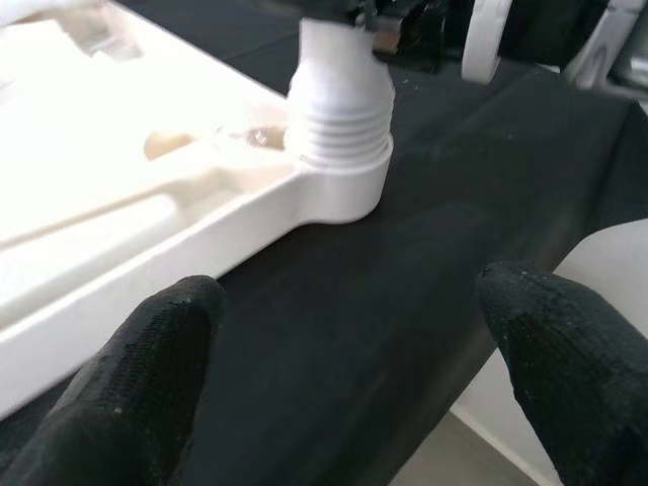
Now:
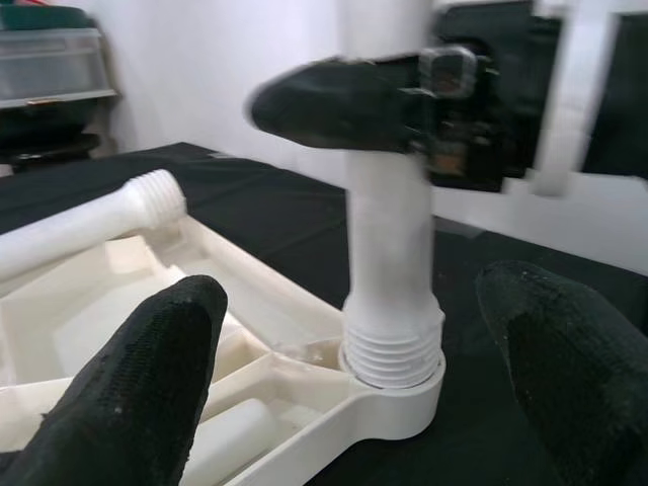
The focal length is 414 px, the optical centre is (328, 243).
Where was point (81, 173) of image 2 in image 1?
out of view
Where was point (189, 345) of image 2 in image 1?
on the gripper
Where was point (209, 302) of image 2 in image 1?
on the gripper
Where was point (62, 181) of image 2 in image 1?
out of view
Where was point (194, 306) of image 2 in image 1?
on the gripper
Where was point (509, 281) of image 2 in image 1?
on the gripper
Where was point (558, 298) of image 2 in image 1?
on the gripper
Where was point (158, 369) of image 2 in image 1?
on the gripper
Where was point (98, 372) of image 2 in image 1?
on the gripper
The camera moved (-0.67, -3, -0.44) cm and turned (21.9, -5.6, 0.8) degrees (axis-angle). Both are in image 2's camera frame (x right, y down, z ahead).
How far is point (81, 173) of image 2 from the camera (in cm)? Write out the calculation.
Same point in image 1: out of view, so can't triangulate
Estimated depth ≈ 83.9 cm
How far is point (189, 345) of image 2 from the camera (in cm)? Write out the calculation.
Same point in image 1: it moves with the camera, so can't triangulate
Estimated depth ≈ 7.7 cm
